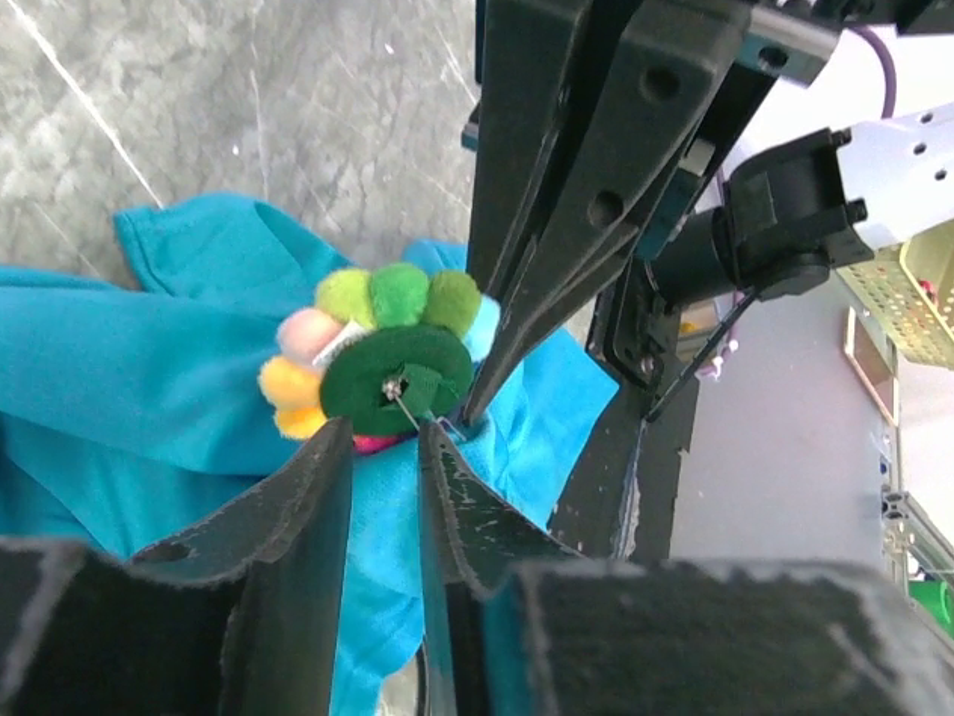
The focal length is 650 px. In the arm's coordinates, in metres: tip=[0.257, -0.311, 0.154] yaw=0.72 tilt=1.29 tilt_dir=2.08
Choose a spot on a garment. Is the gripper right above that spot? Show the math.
Garment: pixel (11, 402)
Where the gripper would land: (185, 493)
Offset right in the picture ≈ -0.068 m
Offset up in the picture ≈ 0.015 m
Picture right, in the arm's axes = (cos(yaw), sin(yaw)) = (cos(0.72), sin(0.72)) = (0.752, 0.659)
Picture up, in the arm's axes = (-sin(yaw), cos(yaw)) = (-0.659, 0.752)
Move = offset right × picture right + offset up × picture up = -0.068 × (0.752, 0.659) + 0.015 × (-0.659, 0.752) = (-0.061, -0.034) m
Target = tip + move = (0.257, -0.311) + (-0.061, -0.034) = (0.196, -0.345) m
Distance to move = √((-0.061)² + (-0.034)²) = 0.070 m
Lined up (within 0.02 m)? 0.070 ≥ 0.02, so no
